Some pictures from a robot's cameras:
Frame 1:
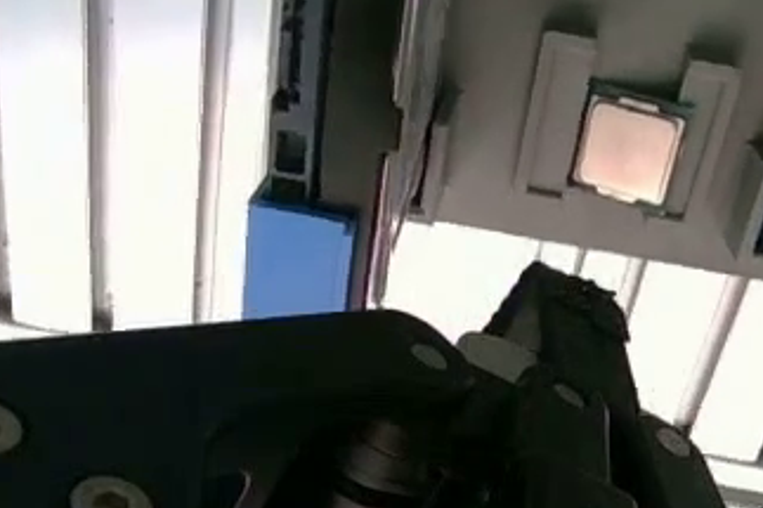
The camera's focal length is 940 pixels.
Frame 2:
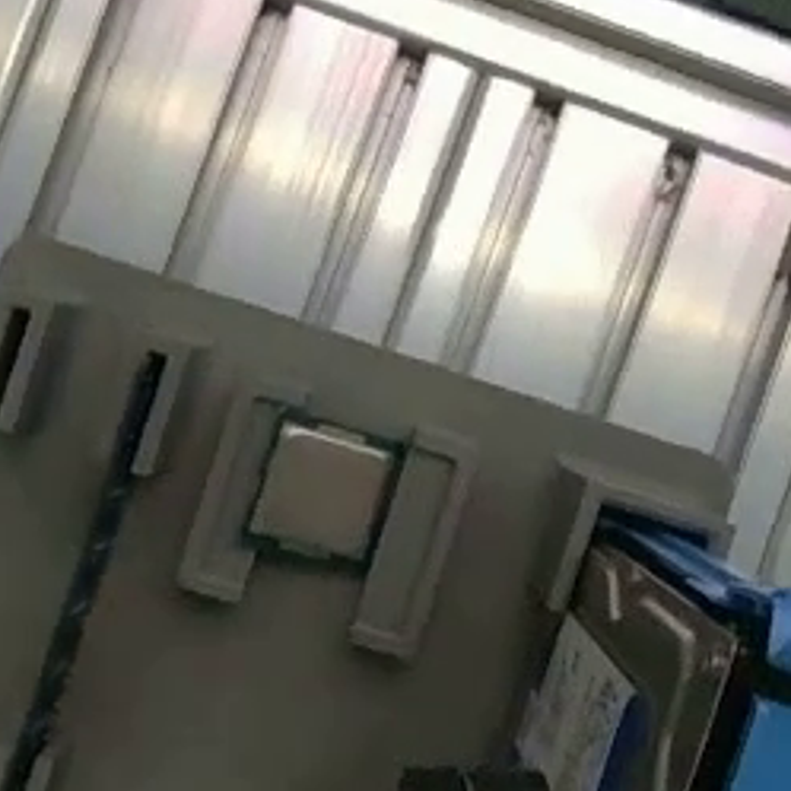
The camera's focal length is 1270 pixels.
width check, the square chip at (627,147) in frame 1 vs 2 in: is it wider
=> No.
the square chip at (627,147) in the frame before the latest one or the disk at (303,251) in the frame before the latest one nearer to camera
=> The disk.
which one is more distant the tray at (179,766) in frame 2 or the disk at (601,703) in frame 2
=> The tray.
